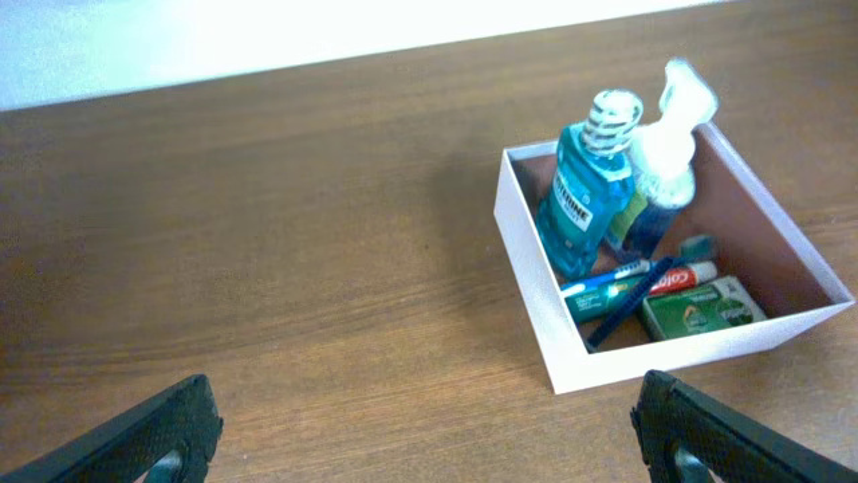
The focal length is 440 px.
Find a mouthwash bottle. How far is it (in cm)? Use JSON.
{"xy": [591, 189], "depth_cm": 31.7}
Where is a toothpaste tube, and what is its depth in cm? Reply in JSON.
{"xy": [594, 302], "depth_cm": 38.2}
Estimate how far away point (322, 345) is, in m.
0.384
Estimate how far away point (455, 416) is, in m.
0.346
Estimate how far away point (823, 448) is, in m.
0.323
